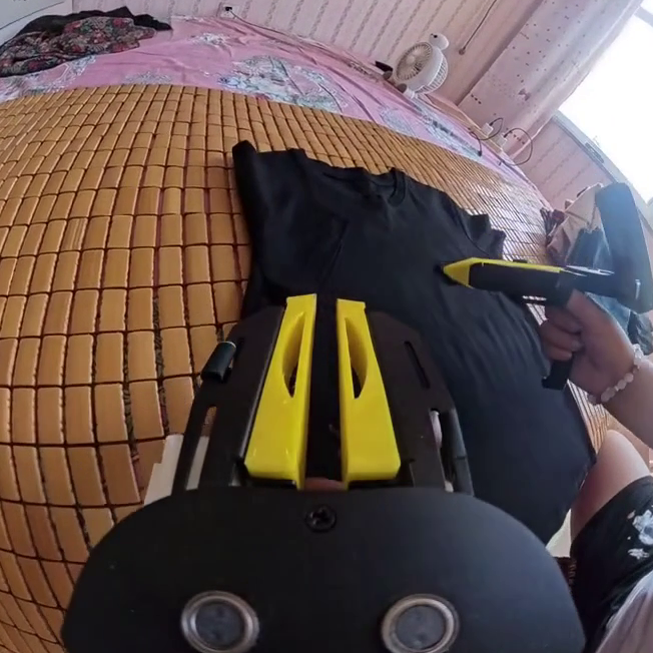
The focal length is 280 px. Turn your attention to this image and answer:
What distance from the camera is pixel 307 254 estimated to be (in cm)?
27.7

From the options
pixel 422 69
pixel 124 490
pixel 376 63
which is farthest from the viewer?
pixel 376 63

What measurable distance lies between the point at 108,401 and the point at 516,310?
0.527 m

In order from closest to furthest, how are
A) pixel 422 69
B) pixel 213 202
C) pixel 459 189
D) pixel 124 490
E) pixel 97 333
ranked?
pixel 124 490 < pixel 97 333 < pixel 213 202 < pixel 459 189 < pixel 422 69

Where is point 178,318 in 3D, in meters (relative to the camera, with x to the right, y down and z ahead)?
(-0.117, -0.004, 0.206)

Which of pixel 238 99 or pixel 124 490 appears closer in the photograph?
pixel 124 490

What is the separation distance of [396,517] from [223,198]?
30.9 cm

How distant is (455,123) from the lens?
970mm

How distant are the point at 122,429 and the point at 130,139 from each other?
344mm

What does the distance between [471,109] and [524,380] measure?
7.334 ft

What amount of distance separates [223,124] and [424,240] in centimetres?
35.3

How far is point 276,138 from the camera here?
37.7 centimetres

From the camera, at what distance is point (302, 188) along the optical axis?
32.6cm

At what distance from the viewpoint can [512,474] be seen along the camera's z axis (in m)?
0.257

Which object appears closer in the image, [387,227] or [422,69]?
[387,227]

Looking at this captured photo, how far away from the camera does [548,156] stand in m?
1.260

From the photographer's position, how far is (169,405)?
0.174 metres

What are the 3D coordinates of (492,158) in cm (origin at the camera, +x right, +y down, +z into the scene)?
(70.7, -69.3, 93.3)

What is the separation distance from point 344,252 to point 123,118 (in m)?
0.384

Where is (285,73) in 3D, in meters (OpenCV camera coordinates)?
(-0.115, -0.678, 0.565)

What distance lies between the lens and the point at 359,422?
0.074 m

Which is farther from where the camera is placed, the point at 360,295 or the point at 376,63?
the point at 376,63

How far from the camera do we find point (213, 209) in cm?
26.1
